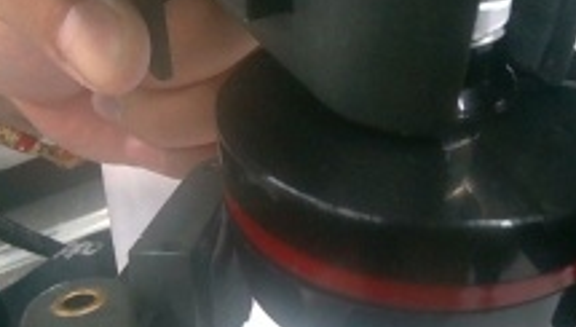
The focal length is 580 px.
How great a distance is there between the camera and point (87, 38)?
0.354 feet

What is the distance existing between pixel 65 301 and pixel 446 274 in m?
0.04

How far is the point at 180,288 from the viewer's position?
0.07 meters

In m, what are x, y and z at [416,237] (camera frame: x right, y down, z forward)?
(0.014, 0.008, 0.059)

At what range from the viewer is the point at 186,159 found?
0.549 ft

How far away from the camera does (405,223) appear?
0.06m

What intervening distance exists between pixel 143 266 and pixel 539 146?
5.0 cm

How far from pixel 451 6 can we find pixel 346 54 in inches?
0.44

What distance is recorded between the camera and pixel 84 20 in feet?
0.35

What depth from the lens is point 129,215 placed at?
0.27 m

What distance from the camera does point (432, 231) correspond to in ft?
0.19

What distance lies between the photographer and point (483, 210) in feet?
0.20

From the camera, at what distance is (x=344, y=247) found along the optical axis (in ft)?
0.20

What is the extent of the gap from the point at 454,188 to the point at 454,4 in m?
0.02

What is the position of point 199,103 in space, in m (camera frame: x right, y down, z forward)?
(-0.021, -0.015, 0.150)

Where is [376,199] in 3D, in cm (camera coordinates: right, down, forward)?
(1.0, 0.4, 6.1)
